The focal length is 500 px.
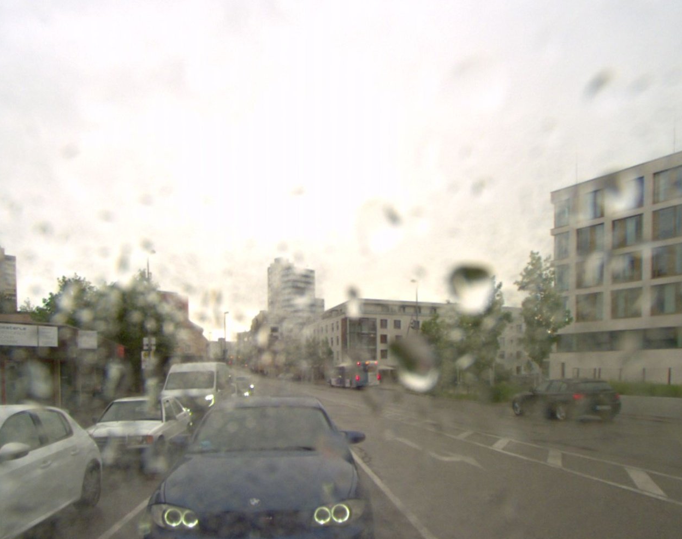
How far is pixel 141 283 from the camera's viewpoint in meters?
44.9

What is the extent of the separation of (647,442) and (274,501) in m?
12.0

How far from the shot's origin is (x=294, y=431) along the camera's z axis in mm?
5110

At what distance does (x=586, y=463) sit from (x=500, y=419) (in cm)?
936

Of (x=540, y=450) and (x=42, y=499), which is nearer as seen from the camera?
(x=42, y=499)

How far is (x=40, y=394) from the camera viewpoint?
72.6 feet

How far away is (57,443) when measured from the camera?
5363mm

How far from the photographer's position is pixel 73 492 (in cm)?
519

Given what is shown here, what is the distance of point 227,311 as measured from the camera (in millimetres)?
64285

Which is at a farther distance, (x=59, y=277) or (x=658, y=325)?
(x=658, y=325)

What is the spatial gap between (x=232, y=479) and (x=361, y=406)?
963 inches

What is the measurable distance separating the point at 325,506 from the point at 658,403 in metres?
17.9

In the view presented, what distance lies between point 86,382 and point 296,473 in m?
33.9

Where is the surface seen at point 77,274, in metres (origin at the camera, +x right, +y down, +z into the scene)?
(-24.10, 0.38, 44.15)

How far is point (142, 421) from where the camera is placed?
11.5 metres

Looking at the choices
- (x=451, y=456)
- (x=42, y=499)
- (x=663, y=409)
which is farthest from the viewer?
(x=663, y=409)

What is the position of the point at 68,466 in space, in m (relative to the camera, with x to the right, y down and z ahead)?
(-3.24, 2.28, 5.25)

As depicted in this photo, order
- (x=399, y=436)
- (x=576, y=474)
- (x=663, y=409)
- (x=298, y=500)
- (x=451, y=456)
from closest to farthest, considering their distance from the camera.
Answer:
1. (x=298, y=500)
2. (x=576, y=474)
3. (x=451, y=456)
4. (x=399, y=436)
5. (x=663, y=409)

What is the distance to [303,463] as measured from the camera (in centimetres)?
419

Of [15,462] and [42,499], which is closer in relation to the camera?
[15,462]

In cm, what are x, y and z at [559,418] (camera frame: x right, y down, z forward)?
(794, 545, 1835)

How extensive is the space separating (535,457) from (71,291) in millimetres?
43212

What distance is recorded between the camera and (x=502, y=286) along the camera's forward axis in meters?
31.2
